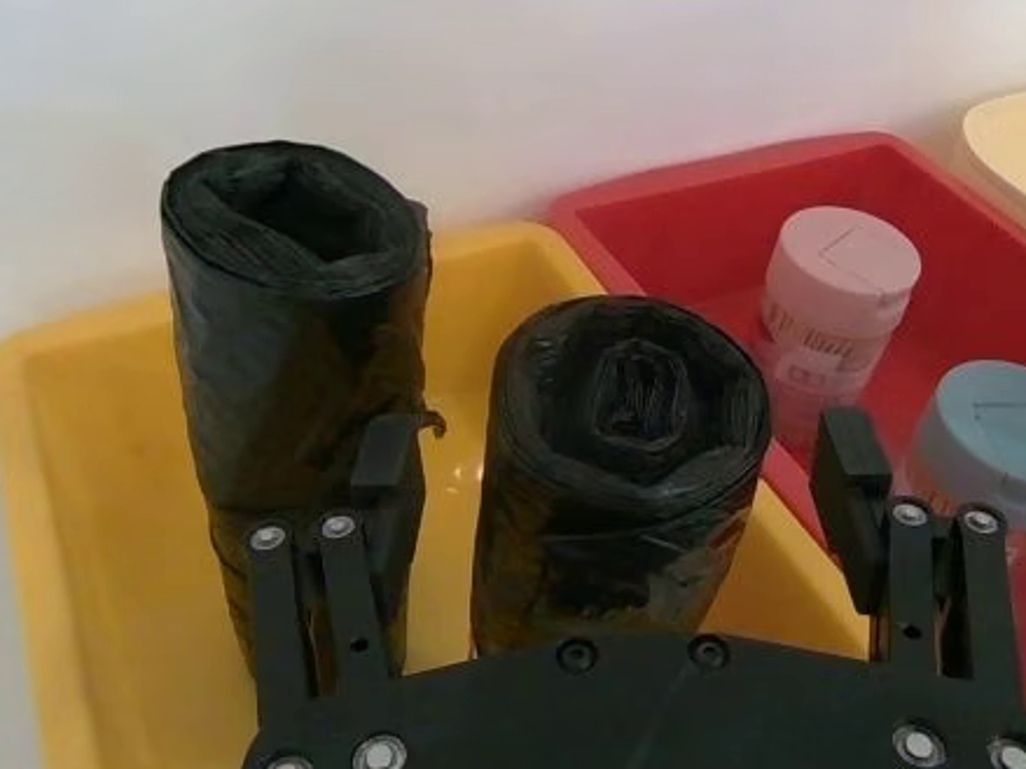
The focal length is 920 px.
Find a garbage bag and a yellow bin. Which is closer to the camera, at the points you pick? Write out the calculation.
Garbage bag: at (627, 435), depth ~ 13.8 cm
Yellow bin: at (143, 697), depth ~ 27.0 cm
Compare the depths: 13.8 < 27.0
Closer: garbage bag
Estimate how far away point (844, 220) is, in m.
0.349
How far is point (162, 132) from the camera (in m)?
0.266
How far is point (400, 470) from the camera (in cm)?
15.3
